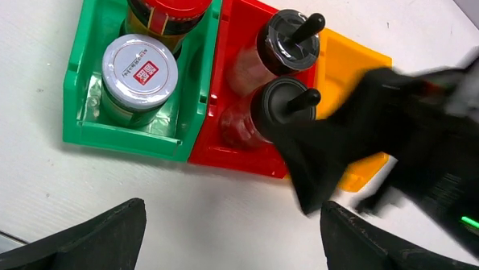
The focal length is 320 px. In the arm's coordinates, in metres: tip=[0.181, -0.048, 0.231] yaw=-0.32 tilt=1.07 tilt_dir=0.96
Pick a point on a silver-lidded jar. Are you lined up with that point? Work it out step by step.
Silver-lidded jar: at (140, 74)
Going straight down, the gripper lands at: (146, 207)
Offset right in the image ~ -0.026 m
Offset up in the image ~ 0.108 m
Image right, in the arm's axes = (cos(yaw), sin(yaw)) = (cos(-0.32), sin(-0.32)) = (0.949, -0.315)
Image up, in the arm's axes = (-sin(yaw), cos(yaw)) = (0.315, 0.949)
Move = offset right * image right + offset up * image up = -0.026 * (0.949, -0.315) + 0.108 * (0.315, 0.949) = (0.009, 0.111) m
New position = tip + move = (0.181, -0.048) + (0.009, 0.111) = (0.190, 0.063) m
Distance to move = sqrt(0.009**2 + 0.111**2) = 0.111 m
Lined up (within 0.02 m)? 0.111 >= 0.02, so no
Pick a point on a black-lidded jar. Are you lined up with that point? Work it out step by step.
Black-lidded jar: at (274, 55)
Going straight down, the gripper lands at: (146, 207)
Offset right in the image ~ 0.092 m
Offset up in the image ~ 0.142 m
Image right, in the arm's axes = (cos(yaw), sin(yaw)) = (cos(-0.32), sin(-0.32)) = (0.949, -0.315)
Image up, in the arm's axes = (-sin(yaw), cos(yaw)) = (0.315, 0.949)
Move = offset right * image right + offset up * image up = 0.092 * (0.949, -0.315) + 0.142 * (0.315, 0.949) = (0.132, 0.106) m
New position = tip + move = (0.181, -0.048) + (0.132, 0.106) = (0.313, 0.058) m
Distance to move = sqrt(0.132**2 + 0.106**2) = 0.169 m
Lined up (within 0.02 m)? 0.169 >= 0.02, so no
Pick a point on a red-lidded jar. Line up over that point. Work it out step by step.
Red-lidded jar: at (169, 4)
Going straight down, the gripper lands at: (146, 207)
Offset right in the image ~ -0.014 m, ignoring height (the point only appears right of the landing spot because of the viewpoint)
Offset up in the image ~ 0.148 m
Image right, in the arm's axes = (cos(yaw), sin(yaw)) = (cos(-0.32), sin(-0.32)) = (0.949, -0.315)
Image up, in the arm's axes = (-sin(yaw), cos(yaw)) = (0.315, 0.949)
Move = offset right * image right + offset up * image up = -0.014 * (0.949, -0.315) + 0.148 * (0.315, 0.949) = (0.033, 0.145) m
New position = tip + move = (0.181, -0.048) + (0.033, 0.145) = (0.214, 0.097) m
Distance to move = sqrt(0.033**2 + 0.145**2) = 0.149 m
Lined up to begin with (within 0.02 m)? 0.149 >= 0.02, so no
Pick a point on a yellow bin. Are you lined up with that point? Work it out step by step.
Yellow bin: at (344, 59)
Going straight down, the gripper lands at: (146, 207)
Offset right in the image ~ 0.230 m
Offset up in the image ~ 0.191 m
Image right, in the arm's axes = (cos(yaw), sin(yaw)) = (cos(-0.32), sin(-0.32)) = (0.949, -0.315)
Image up, in the arm's axes = (-sin(yaw), cos(yaw)) = (0.315, 0.949)
Move = offset right * image right + offset up * image up = 0.230 * (0.949, -0.315) + 0.191 * (0.315, 0.949) = (0.278, 0.109) m
New position = tip + move = (0.181, -0.048) + (0.278, 0.109) = (0.459, 0.061) m
Distance to move = sqrt(0.278**2 + 0.109**2) = 0.299 m
Lined up (within 0.02 m)? 0.299 >= 0.02, so no
